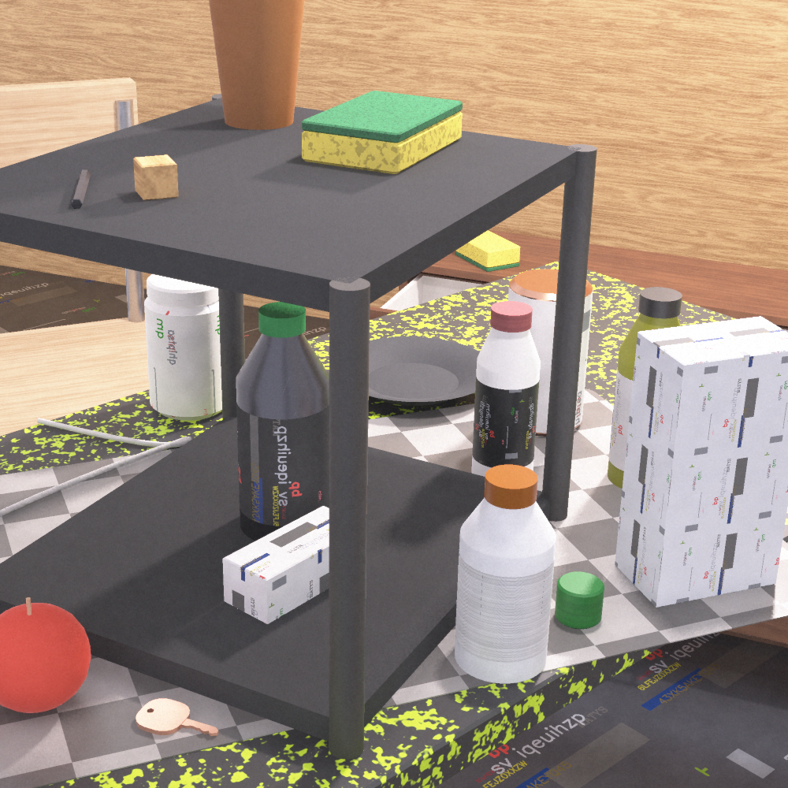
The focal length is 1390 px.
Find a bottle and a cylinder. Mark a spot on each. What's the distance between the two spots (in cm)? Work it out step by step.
Bottle: at (505, 581), depth: about 79.0 cm
Cylinder: at (579, 600), depth: about 86.2 cm
Offset across the image: about 5.6 cm
Depth offset = 86.2 - 79.0 = 7.2 cm
Straight-line distance = sqrt(offset across the image^2 + depth offset^2) = sqrt(5.6^2 + 7.2^2) = 9.1 cm
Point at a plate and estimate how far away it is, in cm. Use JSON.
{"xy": [420, 370], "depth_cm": 122.9}
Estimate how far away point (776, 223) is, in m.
3.051
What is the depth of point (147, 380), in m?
2.055
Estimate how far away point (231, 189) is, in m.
0.791
